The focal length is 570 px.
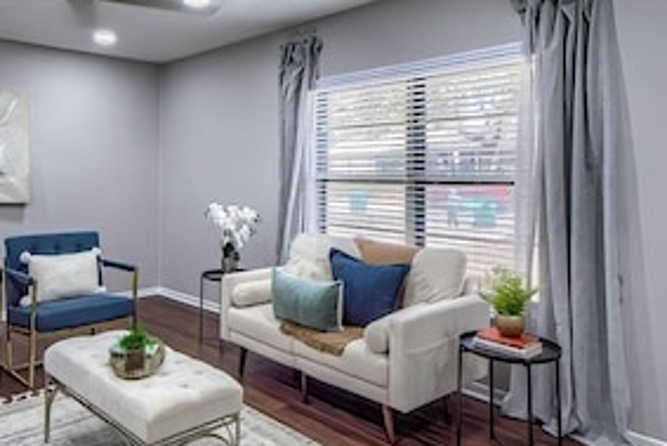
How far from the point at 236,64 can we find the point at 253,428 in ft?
11.1

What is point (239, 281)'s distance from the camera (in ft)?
13.1

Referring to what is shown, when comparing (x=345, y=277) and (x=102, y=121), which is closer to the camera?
(x=345, y=277)

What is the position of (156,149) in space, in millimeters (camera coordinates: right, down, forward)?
(-2008, -854, 6243)

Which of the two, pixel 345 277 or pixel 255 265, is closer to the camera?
pixel 345 277

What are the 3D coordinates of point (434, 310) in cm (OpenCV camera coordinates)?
(52, 43, 316)

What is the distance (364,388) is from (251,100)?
298 cm

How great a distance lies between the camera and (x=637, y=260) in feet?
9.89

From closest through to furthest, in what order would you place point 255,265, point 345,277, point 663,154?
1. point 663,154
2. point 345,277
3. point 255,265

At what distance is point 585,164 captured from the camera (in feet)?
10.0

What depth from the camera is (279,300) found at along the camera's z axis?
3621 millimetres

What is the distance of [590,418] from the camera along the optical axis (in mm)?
3169

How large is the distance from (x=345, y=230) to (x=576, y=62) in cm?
214

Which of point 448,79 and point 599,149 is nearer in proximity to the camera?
point 599,149

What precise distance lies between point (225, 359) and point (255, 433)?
4.05 ft

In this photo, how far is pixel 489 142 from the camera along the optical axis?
362 cm

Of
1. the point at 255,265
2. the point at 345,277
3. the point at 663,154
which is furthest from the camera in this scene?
the point at 255,265

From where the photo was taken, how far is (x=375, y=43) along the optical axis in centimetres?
413

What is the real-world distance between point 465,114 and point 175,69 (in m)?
3.59

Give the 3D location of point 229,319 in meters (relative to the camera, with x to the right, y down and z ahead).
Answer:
(-0.73, 0.63, 3.99)

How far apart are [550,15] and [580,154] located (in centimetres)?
80

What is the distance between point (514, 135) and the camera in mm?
3494

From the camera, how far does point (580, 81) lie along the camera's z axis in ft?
9.92
